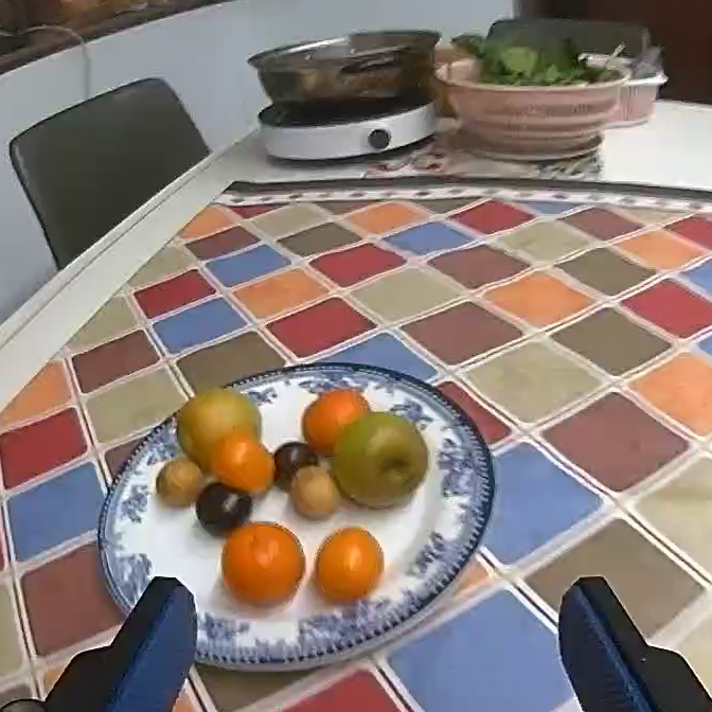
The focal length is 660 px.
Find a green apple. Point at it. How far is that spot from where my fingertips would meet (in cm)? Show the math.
Where the fingertips would meet: at (382, 590), depth ≈ 12.9 cm
Green apple: at (376, 457), depth ≈ 32.2 cm
Ahead = object depth − fingertip depth = 32.2 − 12.9 = 19.3 cm
Right of the fingertips ≈ -0.1 cm
Down from the fingertips ≈ -1.3 cm
Straight-line distance = √(ahead² + right² + down²) = √(19.3² + (-0.1)² + (-1.3)²) = 19.3 cm
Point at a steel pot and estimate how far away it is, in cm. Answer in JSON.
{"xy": [388, 65], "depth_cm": 71.2}
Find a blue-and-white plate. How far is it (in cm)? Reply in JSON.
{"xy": [146, 538], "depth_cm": 33.7}
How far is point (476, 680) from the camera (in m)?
0.262
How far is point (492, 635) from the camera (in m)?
0.279
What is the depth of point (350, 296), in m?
0.532
